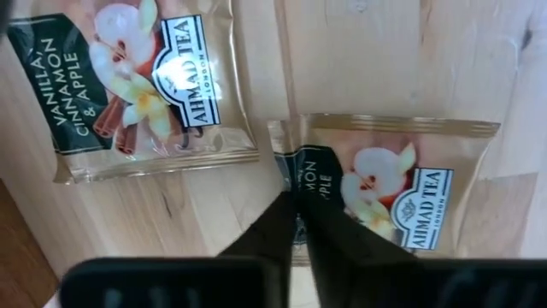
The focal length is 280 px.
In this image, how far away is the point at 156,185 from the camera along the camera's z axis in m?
0.096

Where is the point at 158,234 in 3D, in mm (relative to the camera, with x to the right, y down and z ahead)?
(-44, 30, 104)

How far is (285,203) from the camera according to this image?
0.092 meters

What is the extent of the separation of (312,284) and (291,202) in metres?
0.046

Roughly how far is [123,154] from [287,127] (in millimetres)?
55

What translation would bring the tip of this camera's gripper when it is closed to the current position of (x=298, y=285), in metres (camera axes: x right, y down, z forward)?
(0.000, 0.035, 0.006)

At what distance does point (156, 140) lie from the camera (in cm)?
8.9

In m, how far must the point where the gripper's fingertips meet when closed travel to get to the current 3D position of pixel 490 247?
0.078

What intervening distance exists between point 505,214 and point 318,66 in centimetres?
9.2

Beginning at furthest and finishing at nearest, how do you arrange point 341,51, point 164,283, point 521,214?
1. point 521,214
2. point 341,51
3. point 164,283

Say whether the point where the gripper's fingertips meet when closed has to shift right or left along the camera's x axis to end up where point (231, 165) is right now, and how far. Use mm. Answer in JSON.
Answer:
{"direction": "left", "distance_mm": 25}

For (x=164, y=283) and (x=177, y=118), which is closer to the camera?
(x=164, y=283)

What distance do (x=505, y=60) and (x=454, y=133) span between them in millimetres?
25

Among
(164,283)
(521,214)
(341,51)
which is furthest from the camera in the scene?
(521,214)

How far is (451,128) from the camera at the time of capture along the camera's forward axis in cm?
8.6

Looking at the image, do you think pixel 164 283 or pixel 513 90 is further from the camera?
pixel 513 90

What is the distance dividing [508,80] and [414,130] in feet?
0.105

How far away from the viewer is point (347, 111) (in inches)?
3.41

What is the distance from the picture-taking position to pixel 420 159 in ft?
0.293

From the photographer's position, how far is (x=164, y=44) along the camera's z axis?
0.079 m

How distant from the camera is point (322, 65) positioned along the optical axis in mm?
81

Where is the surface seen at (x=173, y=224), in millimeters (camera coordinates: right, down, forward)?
(-38, 25, 103)

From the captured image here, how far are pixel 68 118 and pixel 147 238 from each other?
0.050 meters

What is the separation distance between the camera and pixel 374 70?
0.082 m

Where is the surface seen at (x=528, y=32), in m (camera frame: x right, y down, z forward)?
(0.073, -0.035, 0.079)

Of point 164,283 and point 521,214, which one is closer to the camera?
point 164,283

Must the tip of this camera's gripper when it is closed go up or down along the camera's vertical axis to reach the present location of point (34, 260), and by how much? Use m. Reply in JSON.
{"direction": "down", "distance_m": 0.023}
